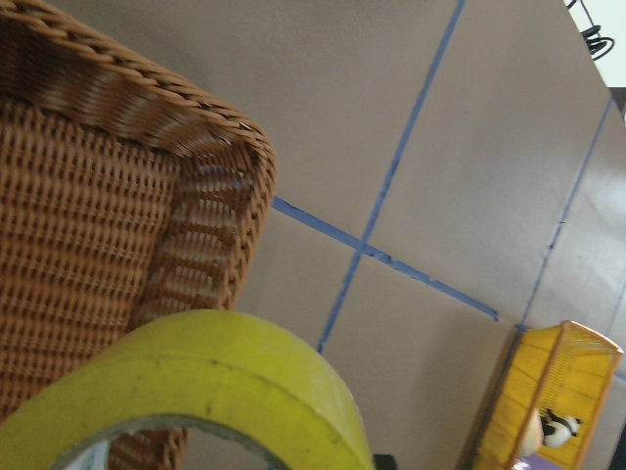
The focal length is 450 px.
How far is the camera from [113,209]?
0.29 metres

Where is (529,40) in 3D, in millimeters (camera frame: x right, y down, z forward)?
(262, -239, 551)

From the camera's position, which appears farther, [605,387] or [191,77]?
[605,387]

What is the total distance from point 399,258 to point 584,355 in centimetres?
57.4

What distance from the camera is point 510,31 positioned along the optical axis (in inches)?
20.58

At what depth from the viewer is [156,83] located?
0.780ft

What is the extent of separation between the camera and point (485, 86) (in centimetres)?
51.8

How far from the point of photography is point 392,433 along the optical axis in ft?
1.85

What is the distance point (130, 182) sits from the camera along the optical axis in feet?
0.96

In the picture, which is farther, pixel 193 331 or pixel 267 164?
pixel 267 164

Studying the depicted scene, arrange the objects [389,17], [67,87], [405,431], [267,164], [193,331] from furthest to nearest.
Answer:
[405,431], [389,17], [267,164], [67,87], [193,331]

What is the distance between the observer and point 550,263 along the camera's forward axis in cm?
72.7

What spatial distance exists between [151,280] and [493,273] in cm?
47.7

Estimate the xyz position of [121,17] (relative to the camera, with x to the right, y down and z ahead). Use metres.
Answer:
(-0.118, -0.135, 0.278)

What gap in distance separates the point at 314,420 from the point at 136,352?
1.88 inches

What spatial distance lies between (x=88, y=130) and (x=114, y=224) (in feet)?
0.20

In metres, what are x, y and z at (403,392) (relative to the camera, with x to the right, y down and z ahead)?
(0.110, 0.189, 0.558)

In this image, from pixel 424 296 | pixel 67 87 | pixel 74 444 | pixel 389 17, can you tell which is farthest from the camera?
pixel 424 296

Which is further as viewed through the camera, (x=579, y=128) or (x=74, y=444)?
(x=579, y=128)

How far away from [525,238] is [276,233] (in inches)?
17.11

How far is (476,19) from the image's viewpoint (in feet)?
1.58

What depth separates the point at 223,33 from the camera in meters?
0.32
